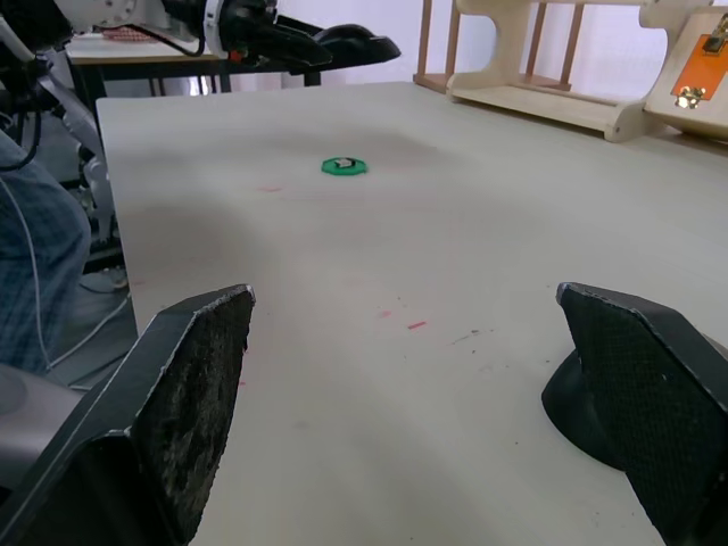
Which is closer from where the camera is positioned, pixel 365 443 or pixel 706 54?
pixel 365 443

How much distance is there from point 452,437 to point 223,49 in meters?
0.38

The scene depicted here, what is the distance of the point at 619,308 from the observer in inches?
3.16

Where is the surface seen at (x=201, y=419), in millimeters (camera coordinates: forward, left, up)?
(71, 26, -25)

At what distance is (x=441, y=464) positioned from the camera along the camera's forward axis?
6.54 inches

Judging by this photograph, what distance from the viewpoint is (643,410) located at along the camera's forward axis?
7.3 centimetres

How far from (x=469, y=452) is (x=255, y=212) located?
0.26 metres

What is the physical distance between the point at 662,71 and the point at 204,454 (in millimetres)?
725

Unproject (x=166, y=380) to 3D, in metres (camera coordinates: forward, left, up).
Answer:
(0.062, 0.028, -0.016)

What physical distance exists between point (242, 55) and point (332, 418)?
1.150 feet

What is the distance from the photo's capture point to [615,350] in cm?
8.1

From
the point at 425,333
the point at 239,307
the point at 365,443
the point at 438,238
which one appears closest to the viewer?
the point at 239,307

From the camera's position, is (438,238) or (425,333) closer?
(425,333)

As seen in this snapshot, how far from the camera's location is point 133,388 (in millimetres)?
59

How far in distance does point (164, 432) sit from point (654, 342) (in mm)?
74

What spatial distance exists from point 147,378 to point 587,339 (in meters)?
0.08

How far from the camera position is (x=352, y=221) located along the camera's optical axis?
355 millimetres

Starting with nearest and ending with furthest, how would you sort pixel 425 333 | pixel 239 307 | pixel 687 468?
pixel 687 468 → pixel 239 307 → pixel 425 333

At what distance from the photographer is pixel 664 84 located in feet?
1.95

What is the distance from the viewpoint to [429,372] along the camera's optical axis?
0.687ft

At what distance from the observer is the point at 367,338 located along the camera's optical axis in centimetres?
23.1

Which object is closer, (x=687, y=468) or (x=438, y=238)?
(x=687, y=468)

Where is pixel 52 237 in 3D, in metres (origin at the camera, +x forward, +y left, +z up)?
(0.831, 0.585, 0.049)
